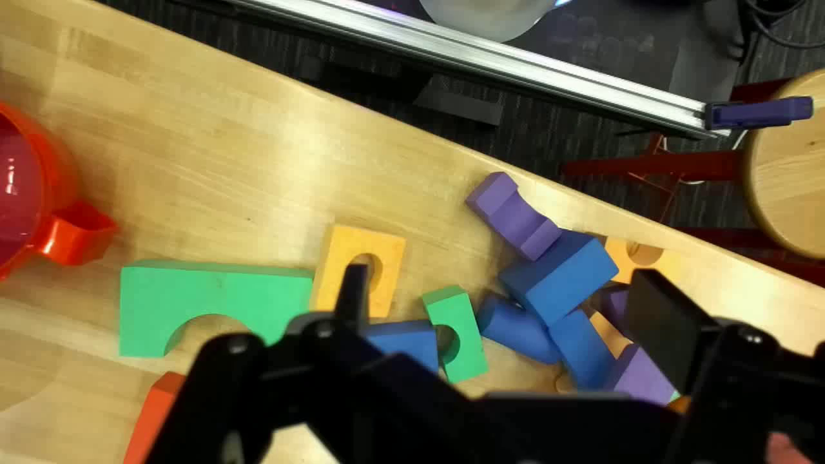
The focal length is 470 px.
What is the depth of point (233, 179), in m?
0.42
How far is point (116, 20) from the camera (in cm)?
40.3
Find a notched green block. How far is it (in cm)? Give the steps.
Location: (468, 336)
Endpoints: (443, 289), (469, 379)
Apparent span = √((469 - 443)² + (379 - 289)²) = 94 px
Physical span ≈ 8.3 cm
Depth = focal length × physical span / apparent span = 470 × 8.3 / 94 = 41.5 cm
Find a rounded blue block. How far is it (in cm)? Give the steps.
Location: (515, 328)
Endpoints: (479, 309), (555, 345)
Apparent span = √((555 - 479)² + (345 - 309)²) = 84 px
Physical span ≈ 7.4 cm
Depth = focal length × physical span / apparent span = 470 × 7.4 / 84 = 41.4 cm
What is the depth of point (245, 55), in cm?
138.2
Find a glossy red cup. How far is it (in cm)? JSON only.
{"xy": [55, 180], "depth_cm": 34.6}
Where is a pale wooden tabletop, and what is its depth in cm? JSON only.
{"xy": [225, 154], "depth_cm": 42.2}
